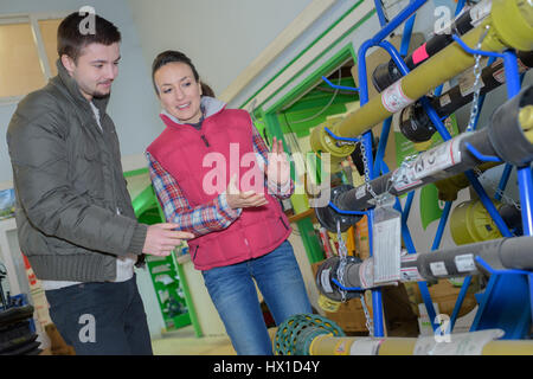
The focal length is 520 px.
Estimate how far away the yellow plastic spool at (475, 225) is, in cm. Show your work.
Endpoints: (450, 234), (501, 234)
Physical size ≈ 15.4 cm
Size in pixels = 501 - 450 = 51 px
Depth = focal length · physical size / size in pixels = 520 · 15.4 / 51 = 157.0 cm
